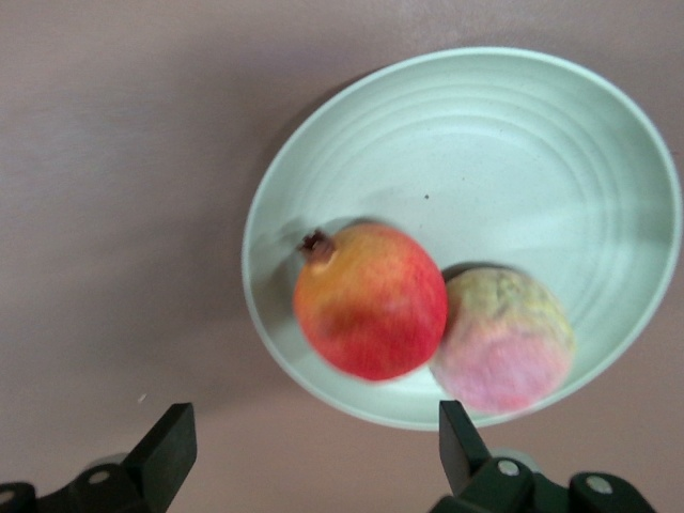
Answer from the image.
dull pinkish-tan peach pixel	(x=502, y=341)
red-orange apple-like fruit pixel	(x=369, y=300)
